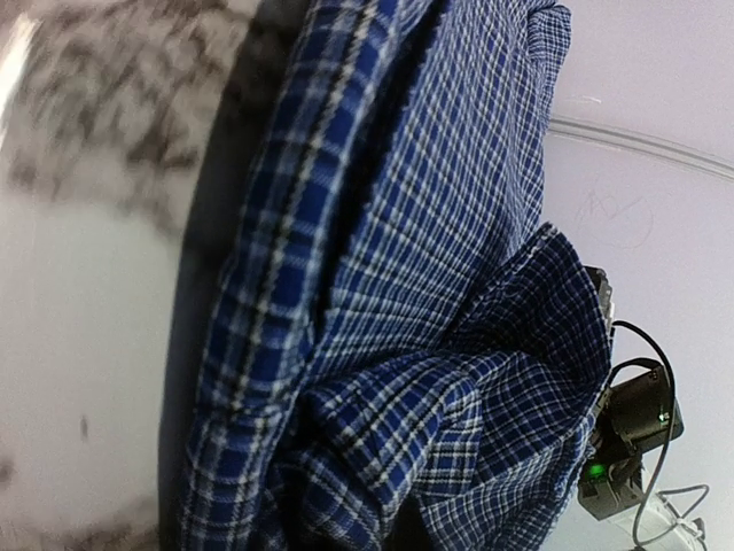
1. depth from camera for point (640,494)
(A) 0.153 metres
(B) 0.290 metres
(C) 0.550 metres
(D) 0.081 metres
(B)
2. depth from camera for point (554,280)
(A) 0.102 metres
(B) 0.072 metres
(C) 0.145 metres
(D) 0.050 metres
(C)
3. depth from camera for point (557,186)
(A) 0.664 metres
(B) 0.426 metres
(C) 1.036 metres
(A)
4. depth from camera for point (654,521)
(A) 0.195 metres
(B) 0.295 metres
(B)
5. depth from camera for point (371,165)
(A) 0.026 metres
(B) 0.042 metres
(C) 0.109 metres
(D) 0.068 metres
(D)
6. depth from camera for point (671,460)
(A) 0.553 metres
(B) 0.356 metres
(A)
